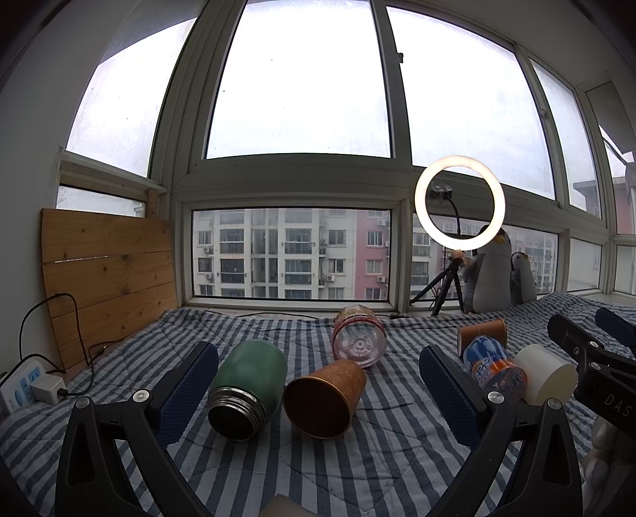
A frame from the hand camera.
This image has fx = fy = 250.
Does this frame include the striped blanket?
yes

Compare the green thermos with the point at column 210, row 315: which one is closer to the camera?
the green thermos

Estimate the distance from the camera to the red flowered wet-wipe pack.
red flowered wet-wipe pack not visible

